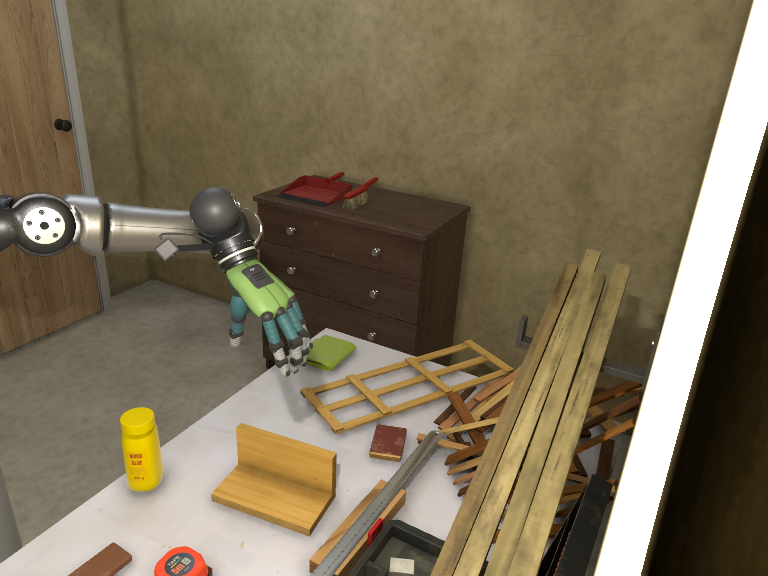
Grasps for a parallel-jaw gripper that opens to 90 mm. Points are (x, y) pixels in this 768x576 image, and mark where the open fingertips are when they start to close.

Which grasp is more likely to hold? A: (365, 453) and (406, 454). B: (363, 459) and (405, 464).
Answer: A

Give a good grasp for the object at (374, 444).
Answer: [[368, 441], [409, 448]]

